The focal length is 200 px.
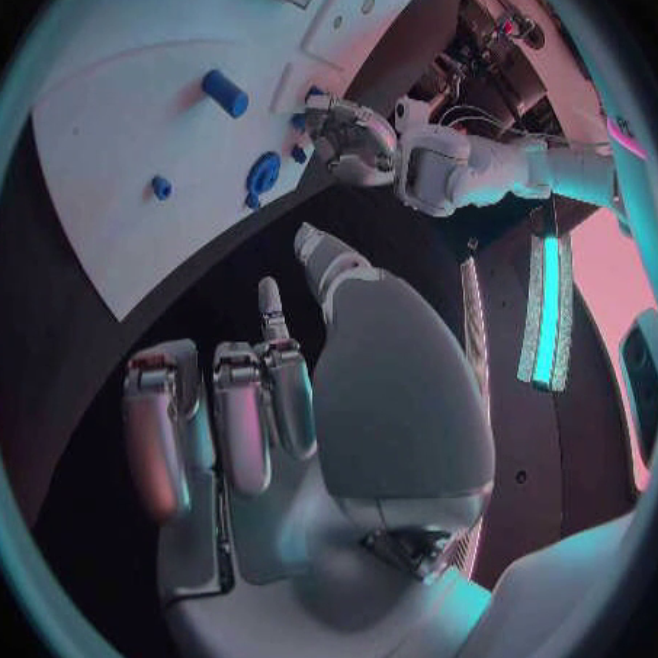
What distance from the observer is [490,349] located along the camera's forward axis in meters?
1.465

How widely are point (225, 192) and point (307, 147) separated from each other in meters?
0.180

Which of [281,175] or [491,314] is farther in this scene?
[491,314]

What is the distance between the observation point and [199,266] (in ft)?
0.939

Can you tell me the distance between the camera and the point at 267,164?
223 millimetres

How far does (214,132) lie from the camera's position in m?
0.122

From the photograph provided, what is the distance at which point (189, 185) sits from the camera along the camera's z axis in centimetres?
14.1

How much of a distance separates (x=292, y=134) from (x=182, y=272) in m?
0.240

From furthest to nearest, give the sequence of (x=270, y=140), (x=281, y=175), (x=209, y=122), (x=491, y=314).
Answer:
1. (x=491, y=314)
2. (x=281, y=175)
3. (x=270, y=140)
4. (x=209, y=122)

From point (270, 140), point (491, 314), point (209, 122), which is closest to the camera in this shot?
point (209, 122)

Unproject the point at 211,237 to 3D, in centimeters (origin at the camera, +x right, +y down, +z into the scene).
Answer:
(-17.5, -10.9, 24.6)

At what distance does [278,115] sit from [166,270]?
0.689ft

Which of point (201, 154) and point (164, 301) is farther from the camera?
point (164, 301)

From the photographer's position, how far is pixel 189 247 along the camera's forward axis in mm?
213

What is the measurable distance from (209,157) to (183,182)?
0.033 metres

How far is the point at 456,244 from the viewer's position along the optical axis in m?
2.204

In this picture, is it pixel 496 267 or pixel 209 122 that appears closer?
pixel 209 122

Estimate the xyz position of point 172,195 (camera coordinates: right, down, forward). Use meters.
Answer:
(-0.146, -0.100, 0.129)

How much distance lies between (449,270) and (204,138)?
240.0cm

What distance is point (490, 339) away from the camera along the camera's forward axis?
1514 mm

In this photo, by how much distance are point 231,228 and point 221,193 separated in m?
0.108

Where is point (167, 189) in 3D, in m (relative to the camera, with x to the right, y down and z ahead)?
(-0.123, -0.086, 0.103)

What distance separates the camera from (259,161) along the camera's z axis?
214 mm
